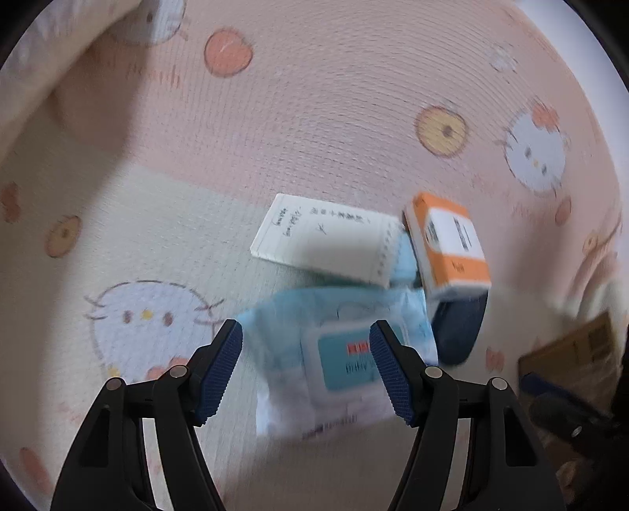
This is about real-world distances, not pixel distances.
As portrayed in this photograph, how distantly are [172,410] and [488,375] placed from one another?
0.330 meters

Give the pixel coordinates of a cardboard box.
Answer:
(578, 353)

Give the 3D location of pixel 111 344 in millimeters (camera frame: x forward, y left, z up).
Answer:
(181, 215, -86)

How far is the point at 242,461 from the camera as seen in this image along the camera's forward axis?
0.549 feet

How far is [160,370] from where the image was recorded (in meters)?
0.190

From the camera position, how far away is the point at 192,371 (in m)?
0.076

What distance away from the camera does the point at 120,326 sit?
19.6 cm

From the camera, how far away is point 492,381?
0.217 feet

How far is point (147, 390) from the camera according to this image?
64mm

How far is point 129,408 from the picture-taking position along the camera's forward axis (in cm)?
5.7

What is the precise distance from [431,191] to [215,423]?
1.148 ft

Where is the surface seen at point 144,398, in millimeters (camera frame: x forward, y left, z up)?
(61, 60, -48)

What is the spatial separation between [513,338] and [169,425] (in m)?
0.407

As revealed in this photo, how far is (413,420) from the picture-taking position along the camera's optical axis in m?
0.063
